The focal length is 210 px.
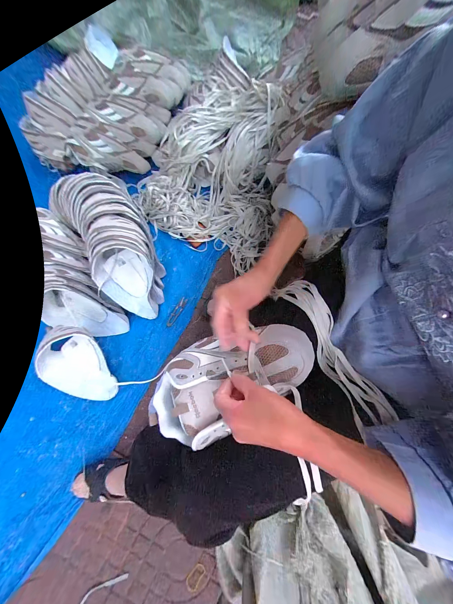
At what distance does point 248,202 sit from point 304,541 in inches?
34.07

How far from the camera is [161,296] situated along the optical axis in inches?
25.09

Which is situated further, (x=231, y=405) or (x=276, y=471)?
(x=276, y=471)

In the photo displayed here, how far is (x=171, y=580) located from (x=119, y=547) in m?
0.152

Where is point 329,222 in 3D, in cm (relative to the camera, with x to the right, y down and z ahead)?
(15.7, -12.0, 32.2)

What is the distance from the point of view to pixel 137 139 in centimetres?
67.2

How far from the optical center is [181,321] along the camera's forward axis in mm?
674

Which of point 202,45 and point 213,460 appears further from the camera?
point 202,45

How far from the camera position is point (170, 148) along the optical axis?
0.656 metres

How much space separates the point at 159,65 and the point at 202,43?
1.136 feet

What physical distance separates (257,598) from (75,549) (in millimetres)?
458

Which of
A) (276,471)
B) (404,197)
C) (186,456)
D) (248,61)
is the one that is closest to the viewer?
(404,197)

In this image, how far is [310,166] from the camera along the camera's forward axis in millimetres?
273

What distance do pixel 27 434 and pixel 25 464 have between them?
2.91 inches

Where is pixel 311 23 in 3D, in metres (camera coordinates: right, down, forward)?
(0.367, -1.199, 0.912)

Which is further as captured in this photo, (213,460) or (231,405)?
(213,460)

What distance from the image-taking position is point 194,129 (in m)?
0.615

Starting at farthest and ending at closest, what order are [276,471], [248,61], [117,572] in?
[248,61] > [117,572] > [276,471]

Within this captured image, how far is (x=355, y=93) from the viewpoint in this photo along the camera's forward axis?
337 mm

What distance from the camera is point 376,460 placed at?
197 millimetres

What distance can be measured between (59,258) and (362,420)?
29.24 inches

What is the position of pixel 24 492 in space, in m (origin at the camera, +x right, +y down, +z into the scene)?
(-0.534, 0.503, 0.561)

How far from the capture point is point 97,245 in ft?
1.659
